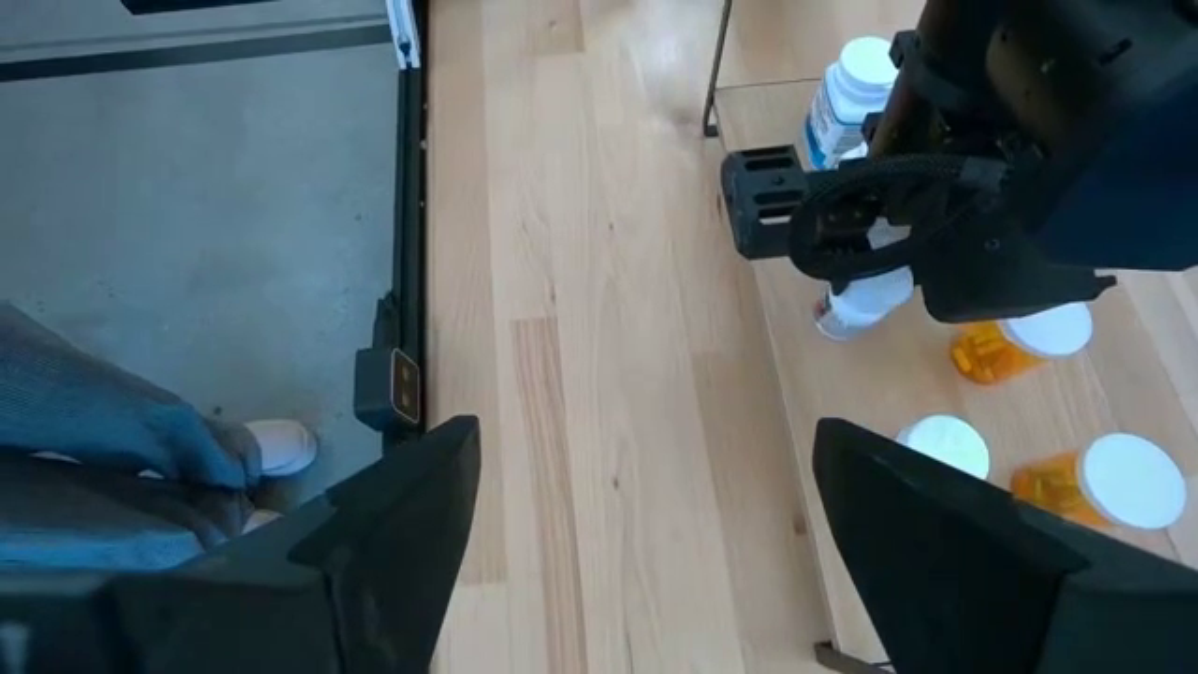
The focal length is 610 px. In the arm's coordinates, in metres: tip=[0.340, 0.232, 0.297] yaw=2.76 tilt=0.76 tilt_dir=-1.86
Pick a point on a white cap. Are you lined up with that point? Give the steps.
White cap: at (1129, 476)
Where the gripper would land if it went straight down: (653, 548)
Offset right in the picture: about 0.232 m
Offset up in the picture: about 0.027 m
Picture right, in the arm's axes = (cos(yaw), sin(yaw)) = (cos(2.76), sin(2.76)) = (-0.928, 0.372)
Picture up, in the arm's axes = (-sin(yaw), cos(yaw)) = (-0.372, -0.928)
Move = offset right * picture right + offset up * picture up = 0.232 * (-0.928, 0.372) + 0.027 * (-0.372, -0.928) = (-0.225, 0.061) m
New position = tip + move = (0.340, 0.232) + (-0.225, 0.061) = (0.115, 0.293) m
Distance to move = sqrt((-0.225)^2 + 0.061^2) = 0.233 m
Lined up (within 0.02 m)? 0.233 >= 0.02, so no
